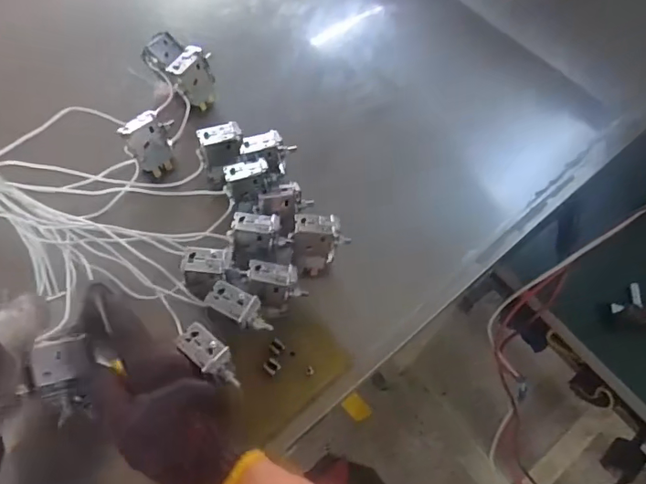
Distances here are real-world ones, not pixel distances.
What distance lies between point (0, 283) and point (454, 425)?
987 mm

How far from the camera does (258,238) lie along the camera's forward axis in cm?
44.4

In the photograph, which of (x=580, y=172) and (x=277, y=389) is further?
(x=580, y=172)

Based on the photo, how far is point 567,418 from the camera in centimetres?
131.3

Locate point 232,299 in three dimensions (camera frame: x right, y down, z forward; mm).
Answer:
(-69, 44, 397)

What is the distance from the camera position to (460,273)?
50.1 centimetres

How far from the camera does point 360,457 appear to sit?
1.232 meters

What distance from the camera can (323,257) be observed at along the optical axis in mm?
468

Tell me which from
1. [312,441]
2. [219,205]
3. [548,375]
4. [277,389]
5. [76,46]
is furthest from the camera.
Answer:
[548,375]

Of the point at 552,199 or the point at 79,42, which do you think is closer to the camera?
the point at 552,199

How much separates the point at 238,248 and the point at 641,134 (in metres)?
0.482

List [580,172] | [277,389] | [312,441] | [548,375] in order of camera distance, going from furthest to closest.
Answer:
[548,375]
[312,441]
[580,172]
[277,389]

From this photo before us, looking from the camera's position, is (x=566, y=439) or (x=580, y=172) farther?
(x=566, y=439)

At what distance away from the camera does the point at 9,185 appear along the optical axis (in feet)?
1.534

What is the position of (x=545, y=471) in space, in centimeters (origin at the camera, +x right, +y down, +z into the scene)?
(46.5, 48.0, 108.8)

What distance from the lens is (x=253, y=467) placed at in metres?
0.328

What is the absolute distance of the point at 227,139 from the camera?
484 millimetres

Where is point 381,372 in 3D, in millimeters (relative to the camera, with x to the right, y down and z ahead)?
(141, 316, 1260)

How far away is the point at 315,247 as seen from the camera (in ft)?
1.489

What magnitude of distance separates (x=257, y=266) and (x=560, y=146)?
1.249 feet

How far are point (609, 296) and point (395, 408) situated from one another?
0.662m

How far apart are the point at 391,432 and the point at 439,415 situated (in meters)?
0.121

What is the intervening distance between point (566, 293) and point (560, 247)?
0.841ft
